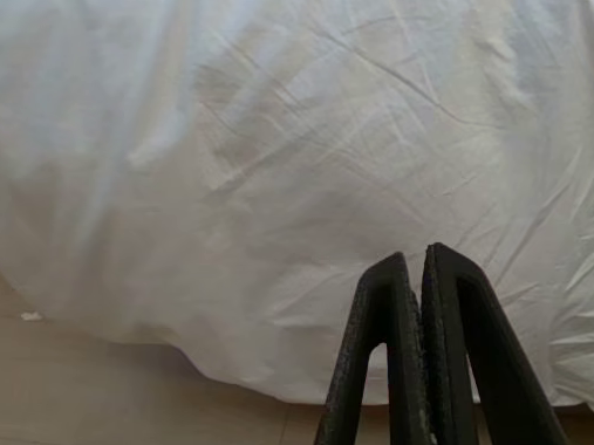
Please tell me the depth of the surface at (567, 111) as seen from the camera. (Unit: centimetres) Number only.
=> 51.7
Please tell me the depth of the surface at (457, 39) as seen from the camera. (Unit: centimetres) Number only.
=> 53.4
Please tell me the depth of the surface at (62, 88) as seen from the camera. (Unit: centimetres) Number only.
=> 61.8
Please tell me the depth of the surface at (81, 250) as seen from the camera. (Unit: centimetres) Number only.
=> 68.1
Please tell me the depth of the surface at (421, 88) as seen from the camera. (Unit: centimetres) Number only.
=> 54.3
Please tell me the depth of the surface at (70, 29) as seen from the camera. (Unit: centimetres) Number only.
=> 60.4
